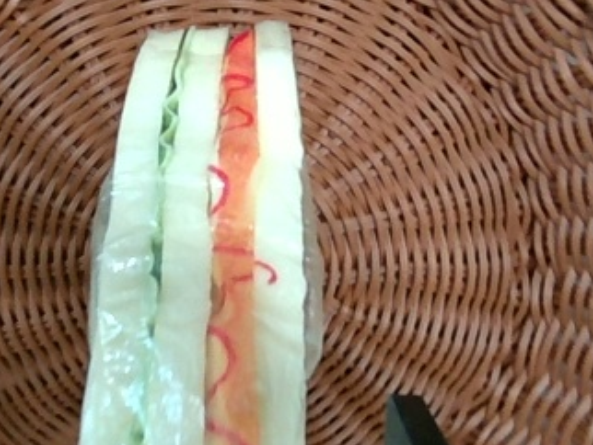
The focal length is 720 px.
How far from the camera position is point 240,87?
202mm

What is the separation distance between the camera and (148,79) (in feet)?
0.671

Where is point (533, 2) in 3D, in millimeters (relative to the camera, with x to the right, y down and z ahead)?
(71, -67, 220)

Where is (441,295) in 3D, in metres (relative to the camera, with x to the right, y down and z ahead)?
(0.052, 0.026, 0.266)

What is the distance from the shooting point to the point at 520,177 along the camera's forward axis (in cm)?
26.0

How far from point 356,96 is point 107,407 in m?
0.140

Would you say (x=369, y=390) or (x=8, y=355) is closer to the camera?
(x=8, y=355)

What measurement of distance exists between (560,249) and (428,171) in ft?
0.171

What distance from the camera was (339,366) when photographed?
0.878 feet

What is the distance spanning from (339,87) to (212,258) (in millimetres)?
98

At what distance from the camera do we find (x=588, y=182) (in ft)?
0.784

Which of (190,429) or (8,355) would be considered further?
(8,355)

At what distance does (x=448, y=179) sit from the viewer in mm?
257

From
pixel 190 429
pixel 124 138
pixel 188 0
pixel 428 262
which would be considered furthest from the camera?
pixel 428 262

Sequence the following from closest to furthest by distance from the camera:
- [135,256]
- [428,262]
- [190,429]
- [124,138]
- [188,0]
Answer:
[190,429] < [135,256] < [124,138] < [188,0] < [428,262]

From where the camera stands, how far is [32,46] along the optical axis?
0.232m

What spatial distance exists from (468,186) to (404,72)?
0.153 feet

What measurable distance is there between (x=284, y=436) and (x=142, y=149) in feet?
0.272

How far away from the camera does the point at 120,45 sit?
233mm

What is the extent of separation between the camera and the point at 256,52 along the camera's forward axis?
20.9 centimetres

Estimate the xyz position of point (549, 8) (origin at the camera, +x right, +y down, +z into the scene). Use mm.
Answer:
(75, -65, 217)

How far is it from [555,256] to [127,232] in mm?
156

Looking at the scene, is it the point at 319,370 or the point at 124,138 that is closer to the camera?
the point at 124,138
